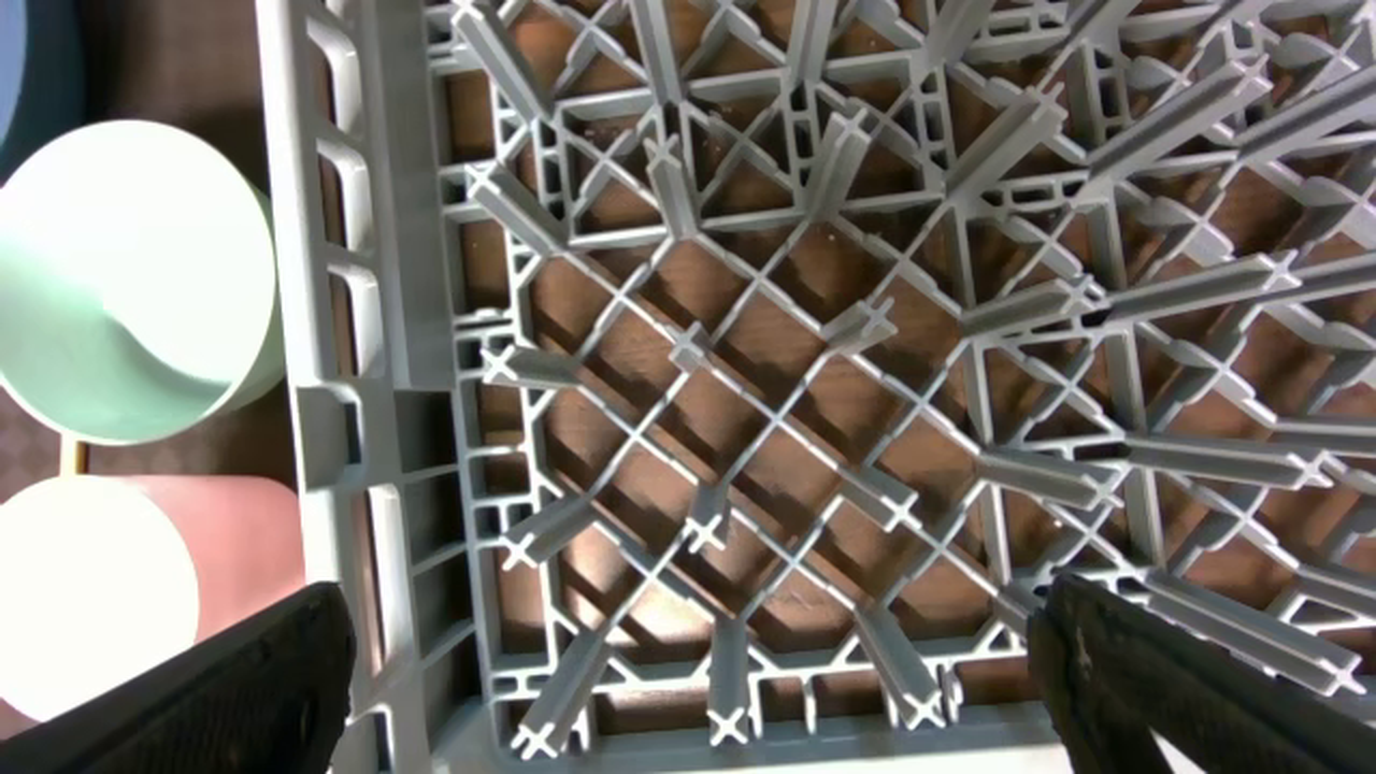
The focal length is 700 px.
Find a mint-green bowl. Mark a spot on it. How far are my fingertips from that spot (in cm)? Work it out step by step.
Where the fingertips would meet: pixel (680, 640), depth ≈ 9.5 cm
Mint-green bowl: pixel (140, 319), depth ≈ 29.8 cm
Forward = object depth − fingertip depth = 29.8 − 9.5 = 20.3 cm
Right of the fingertips ≈ -23.3 cm
Down from the fingertips ≈ -6.3 cm
Straight-line distance = √(forward² + right² + down²) = √(20.3² + (-23.3)² + (-6.3)²) = 31.5 cm
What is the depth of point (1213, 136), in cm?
25.8
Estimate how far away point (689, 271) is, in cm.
28.2
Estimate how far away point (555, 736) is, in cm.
21.6
